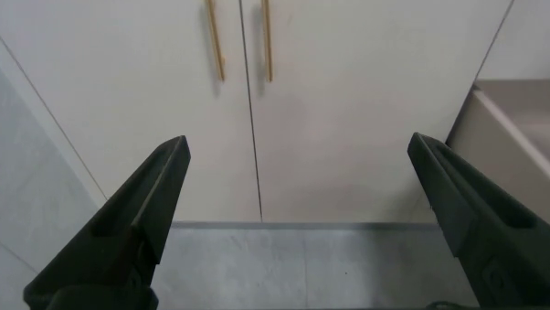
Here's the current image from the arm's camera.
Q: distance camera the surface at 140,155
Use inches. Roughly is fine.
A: 27 in
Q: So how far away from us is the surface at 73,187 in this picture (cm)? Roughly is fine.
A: 71 cm
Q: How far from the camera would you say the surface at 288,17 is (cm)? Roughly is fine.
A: 46 cm
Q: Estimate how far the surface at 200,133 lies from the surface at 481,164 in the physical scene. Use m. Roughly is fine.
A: 0.55 m
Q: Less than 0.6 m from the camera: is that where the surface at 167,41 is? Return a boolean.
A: true
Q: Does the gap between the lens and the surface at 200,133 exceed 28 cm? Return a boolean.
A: true
